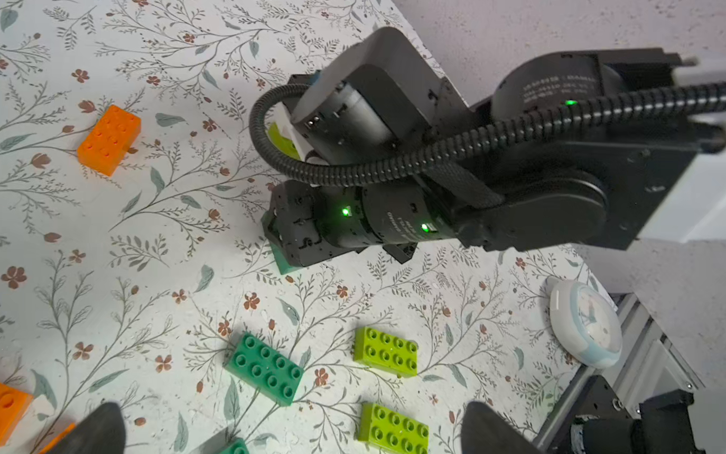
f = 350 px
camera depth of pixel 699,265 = 621 millimetres
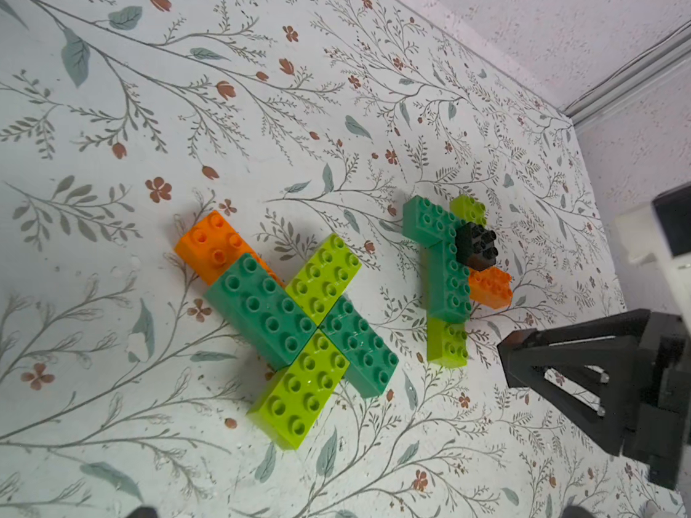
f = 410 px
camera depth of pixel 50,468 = 200 millimetres
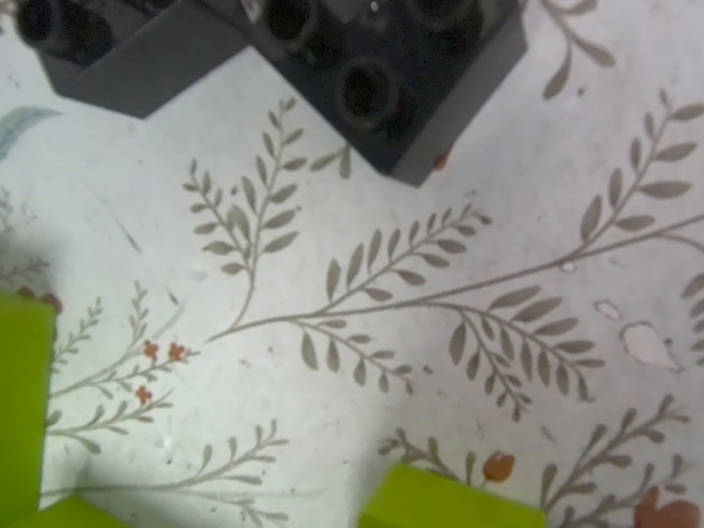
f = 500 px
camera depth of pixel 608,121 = 86 millimetres
